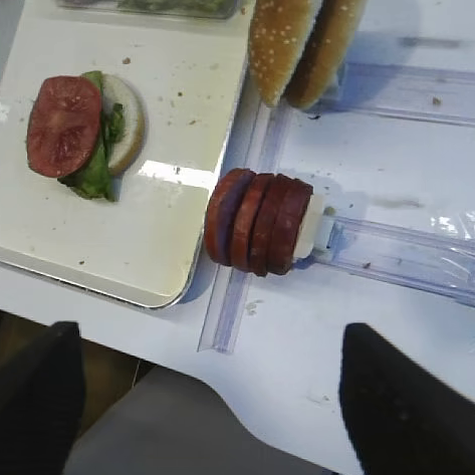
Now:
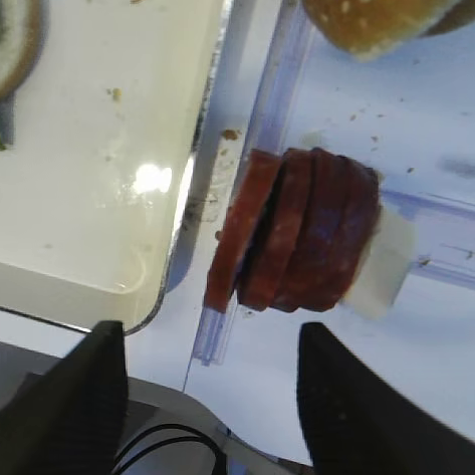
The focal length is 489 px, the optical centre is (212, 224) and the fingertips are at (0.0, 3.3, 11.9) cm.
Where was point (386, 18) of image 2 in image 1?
[273, 74]
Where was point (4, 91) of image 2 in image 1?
[119, 167]
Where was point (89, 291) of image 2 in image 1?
[147, 294]
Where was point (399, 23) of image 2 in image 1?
[278, 75]
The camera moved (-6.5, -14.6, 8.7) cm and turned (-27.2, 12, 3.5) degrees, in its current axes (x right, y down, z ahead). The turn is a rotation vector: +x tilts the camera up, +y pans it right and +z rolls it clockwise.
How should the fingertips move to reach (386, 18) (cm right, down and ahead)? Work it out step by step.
In image 1: (273, 74)
Lens distortion: small
Corrected for the turn = (273, 74) rotated by (27.2, -12, -3.5) degrees = (150, -253)
Disparity in y = -253 - 18 = -271 px
Pixels from centre = -253 - 224 = -477 px
Depth = (focal length * move down - pixels from centre * move ahead) / disparity = (489 * (-14.6) - (-477) * 8.7) / (-271) = (-7139.4 - (-4149.9)) / (-271) = -2989.5 / (-271) = 11.0 cm
Right of the camera = (x - centre x) * depth / focal length = (386 - 212) * 11.0 / 489 = 3.9 cm
Down from the camera = (y - centre y) * depth / focal length = (18 - 224) * 11.0 / 489 = -4.6 cm
From the fingertips = (right, down, depth) - fingertips = (3.9, -4.6, 11.0) - (0.0, 3.3, 11.9) = (3.9, -7.9, -0.9) cm
Would the fingertips close on that exact spot? no
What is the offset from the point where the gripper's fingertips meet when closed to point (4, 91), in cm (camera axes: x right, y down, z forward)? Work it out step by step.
In image 1: (119, 167)
Lens distortion: small
Corrected for the turn = (119, 167) rotated by (27.2, -12, -3.5) degrees = (-40, -109)
Disparity in y = -109 - 91 = -200 px
Pixels from centre = -109 - 224 = -333 px
Depth = (focal length * move down - pixels from centre * move ahead) / disparity = (489 * (-14.6) - (-333) * 8.7) / (-200) = (-7139.4 - (-2897.1)) / (-200) = -4242.3 / (-200) = 21.2 cm
Right of the camera = (x - centre x) * depth / focal length = (4 - 212) * 21.2 / 489 = -9.0 cm
Down from the camera = (y - centre y) * depth / focal length = (91 - 224) * 21.2 / 489 = -5.8 cm
From the fingertips = (right, down, depth) - fingertips = (-9.0, -5.8, 21.2) - (0.0, 3.3, 11.9) = (-9.0, -9.1, 9.3) cm
Would the fingertips close on that exact spot? no
